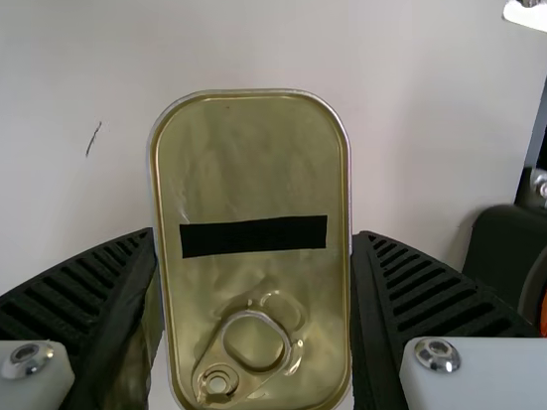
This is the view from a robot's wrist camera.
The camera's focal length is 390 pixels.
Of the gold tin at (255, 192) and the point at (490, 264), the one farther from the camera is the point at (490, 264).
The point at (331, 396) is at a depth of 12.0 cm.
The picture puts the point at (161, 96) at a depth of 25.1 cm.
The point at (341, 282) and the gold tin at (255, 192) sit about 3.8 cm from each other.
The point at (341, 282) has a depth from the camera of 11.8 cm.
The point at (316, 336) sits 11.9 cm from the camera.
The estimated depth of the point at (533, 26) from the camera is 24.9 cm.
